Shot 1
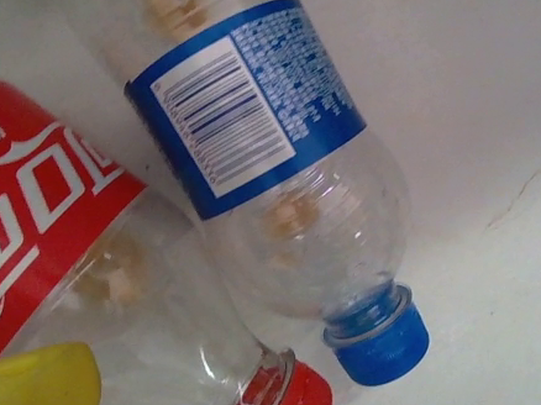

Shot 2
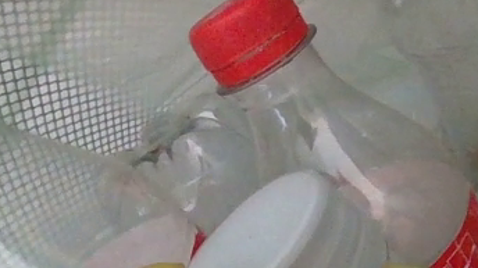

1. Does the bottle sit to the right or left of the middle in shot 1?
Left
